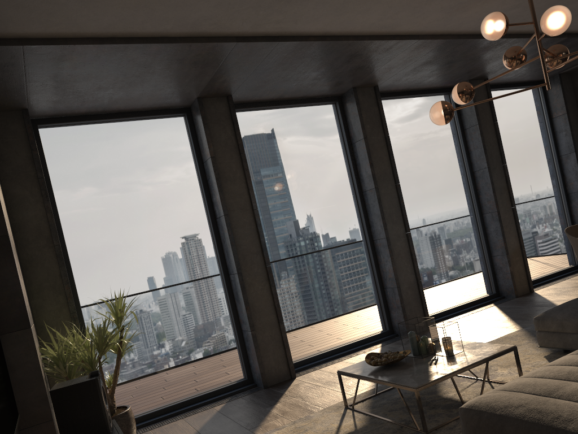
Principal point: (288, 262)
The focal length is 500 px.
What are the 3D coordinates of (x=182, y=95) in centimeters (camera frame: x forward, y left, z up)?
(484, 103, 162)

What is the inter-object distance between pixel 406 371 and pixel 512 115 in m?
5.58

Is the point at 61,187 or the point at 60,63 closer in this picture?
the point at 60,63

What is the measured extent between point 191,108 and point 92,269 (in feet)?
6.30

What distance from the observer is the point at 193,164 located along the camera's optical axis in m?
5.22

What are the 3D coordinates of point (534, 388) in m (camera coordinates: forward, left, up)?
(2.48, -1.22, -0.63)

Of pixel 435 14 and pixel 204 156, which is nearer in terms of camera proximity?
pixel 435 14

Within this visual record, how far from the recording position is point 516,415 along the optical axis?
2305 mm

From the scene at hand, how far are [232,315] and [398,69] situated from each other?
3.27 metres

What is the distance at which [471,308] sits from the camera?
21.7 feet

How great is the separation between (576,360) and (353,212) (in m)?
3.61

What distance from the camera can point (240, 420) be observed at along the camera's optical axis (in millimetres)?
4244

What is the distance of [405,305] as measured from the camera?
5.96 metres

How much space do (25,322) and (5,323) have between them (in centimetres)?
11

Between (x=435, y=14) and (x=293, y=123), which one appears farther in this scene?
(x=293, y=123)

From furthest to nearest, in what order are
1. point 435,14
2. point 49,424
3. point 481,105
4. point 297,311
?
point 481,105
point 297,311
point 435,14
point 49,424

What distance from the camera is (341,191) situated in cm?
600

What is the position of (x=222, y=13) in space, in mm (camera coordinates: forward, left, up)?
(3530, 474, 1765)

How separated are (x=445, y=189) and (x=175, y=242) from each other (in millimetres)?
3761

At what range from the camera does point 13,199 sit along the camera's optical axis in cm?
422

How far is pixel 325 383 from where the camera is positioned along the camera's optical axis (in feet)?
15.6

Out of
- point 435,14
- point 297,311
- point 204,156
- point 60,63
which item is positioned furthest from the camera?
point 297,311

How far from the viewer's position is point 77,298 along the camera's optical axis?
459 cm
